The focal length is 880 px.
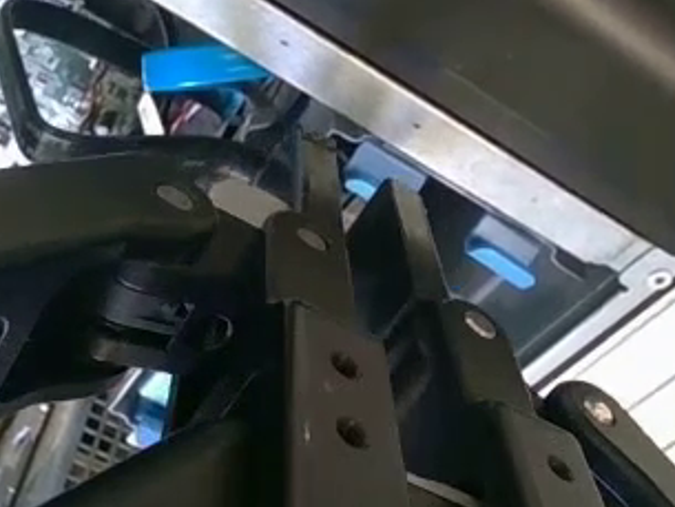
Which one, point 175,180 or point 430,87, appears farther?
point 430,87

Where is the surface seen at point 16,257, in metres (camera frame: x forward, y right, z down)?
(0.087, -0.032, 0.000)

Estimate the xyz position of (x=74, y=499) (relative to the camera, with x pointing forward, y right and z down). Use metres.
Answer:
(0.073, -0.022, 0.020)

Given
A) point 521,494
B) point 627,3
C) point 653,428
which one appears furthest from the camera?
point 653,428

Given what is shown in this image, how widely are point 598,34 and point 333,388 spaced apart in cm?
9.0

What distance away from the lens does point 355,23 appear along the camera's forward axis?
14.6 centimetres

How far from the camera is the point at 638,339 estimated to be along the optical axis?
42.0 centimetres

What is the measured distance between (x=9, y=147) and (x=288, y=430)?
0.982ft

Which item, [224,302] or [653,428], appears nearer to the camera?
[224,302]

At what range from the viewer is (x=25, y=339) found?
97mm

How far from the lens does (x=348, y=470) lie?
0.08 metres

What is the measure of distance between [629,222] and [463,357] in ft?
0.23

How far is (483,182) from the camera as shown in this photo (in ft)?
0.54

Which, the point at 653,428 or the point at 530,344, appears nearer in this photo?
the point at 530,344

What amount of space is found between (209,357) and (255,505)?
0.117 feet

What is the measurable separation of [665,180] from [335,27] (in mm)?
68

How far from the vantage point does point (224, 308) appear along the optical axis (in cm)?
11.1

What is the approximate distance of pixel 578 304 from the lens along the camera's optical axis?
193mm

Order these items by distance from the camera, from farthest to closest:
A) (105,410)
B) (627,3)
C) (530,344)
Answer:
(105,410) → (530,344) → (627,3)

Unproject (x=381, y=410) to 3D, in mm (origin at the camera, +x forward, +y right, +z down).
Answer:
(90, 4, 16)

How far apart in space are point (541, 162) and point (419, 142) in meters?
0.02

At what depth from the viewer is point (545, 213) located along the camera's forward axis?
0.17 m

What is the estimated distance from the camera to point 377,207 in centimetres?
15.9
